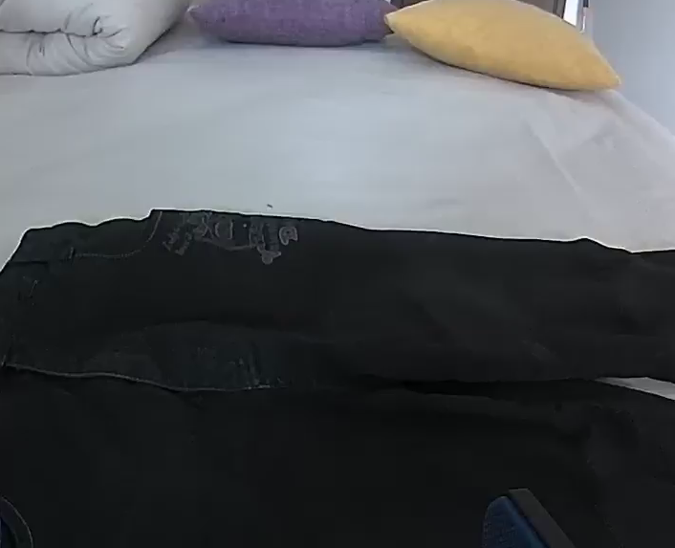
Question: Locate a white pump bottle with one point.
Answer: I can't spot any white pump bottle.

Question: From the camera, how far is the pale grey sheet near (162, 155)? Reply in plain English.
Answer: Roughly 72.4cm.

Question: Where in the image can you see the purple cushion?
Answer: (292, 12)

Question: Of the spot at (331, 206) and the yellow cushion near (506, 41), which is a longer way from the camera? Reply in plain English.
Answer: The yellow cushion near (506, 41) is the farther one.

